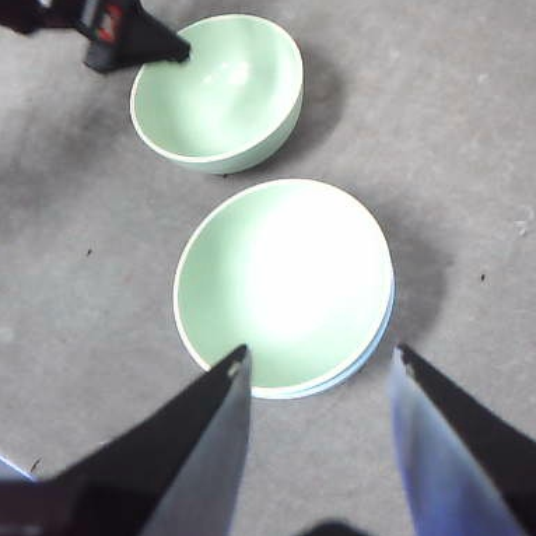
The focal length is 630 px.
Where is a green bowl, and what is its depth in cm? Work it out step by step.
Location: (217, 114)
Endpoints: (160, 153), (288, 35)
Size in the image = √((288 − 160)² + (153 − 35)²) = 174 px
Actual size ≈ 13.2 cm
Distance = focal length × actual size ÷ size in the image = 630 × 13.2 ÷ 174 = 47.8 cm
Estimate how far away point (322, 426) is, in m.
0.41
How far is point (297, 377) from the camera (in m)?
0.38
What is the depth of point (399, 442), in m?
0.12
